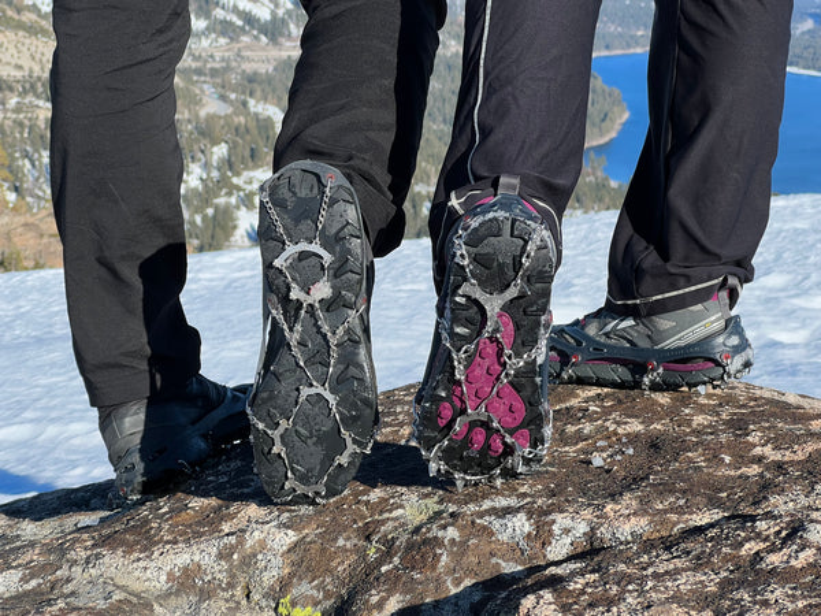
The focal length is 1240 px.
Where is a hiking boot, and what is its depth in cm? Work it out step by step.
Position in the image: (312, 337)
Edges: (309, 501), (312, 162)
Apparent size = sqrt((312 - 309)^2 + (501 - 162)^2) = 339 px
Actual size: about 30.0 cm
Depth = focal length * actual size / apparent size = 1240 * 30.0 / 339 = 109.7 cm
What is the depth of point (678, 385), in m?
1.42
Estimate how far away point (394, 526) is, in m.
1.14
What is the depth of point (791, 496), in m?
1.11
